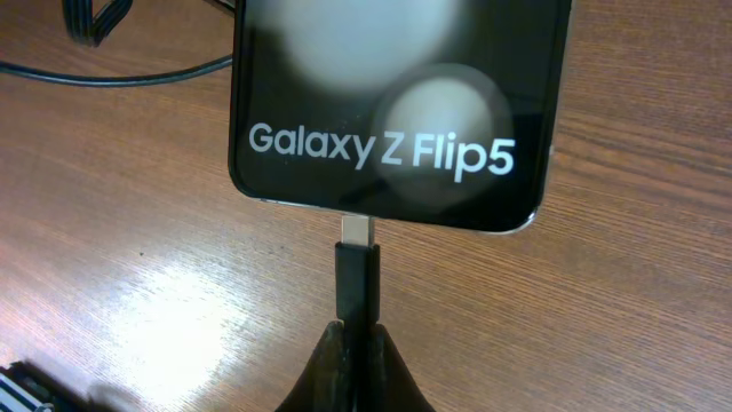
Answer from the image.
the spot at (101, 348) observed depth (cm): 35.6
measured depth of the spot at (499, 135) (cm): 7.0
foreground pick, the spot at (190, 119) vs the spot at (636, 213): spot at (636, 213)
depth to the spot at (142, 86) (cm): 36.8
